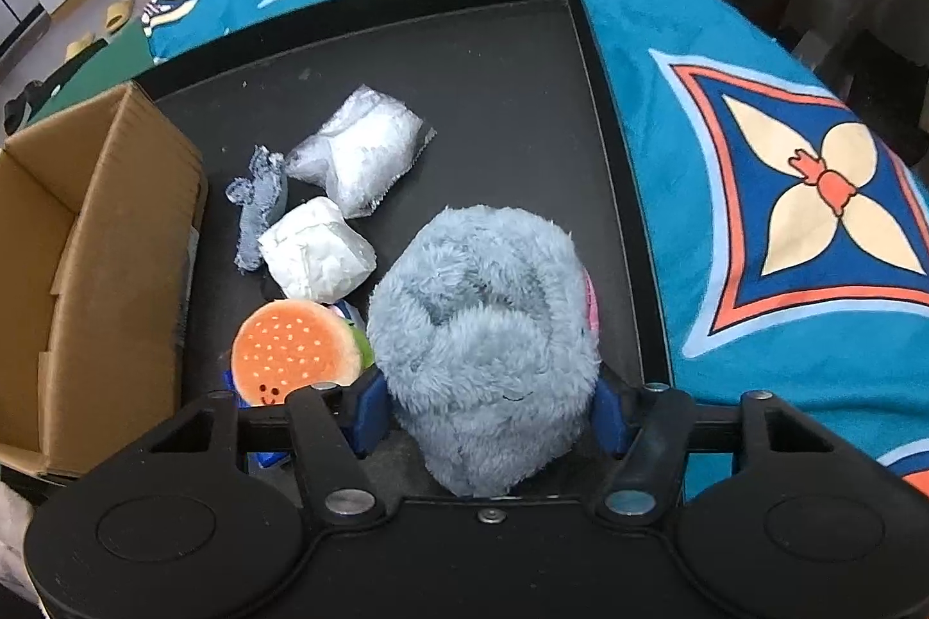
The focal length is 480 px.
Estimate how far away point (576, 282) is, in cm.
13.3
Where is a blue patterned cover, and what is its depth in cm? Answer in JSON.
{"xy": [815, 275], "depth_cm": 20.0}
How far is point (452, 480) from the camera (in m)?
0.123
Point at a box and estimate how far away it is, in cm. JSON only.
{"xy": [81, 238], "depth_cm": 15.1}
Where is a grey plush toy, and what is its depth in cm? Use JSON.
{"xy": [483, 339], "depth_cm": 12.2}
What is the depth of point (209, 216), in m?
0.262
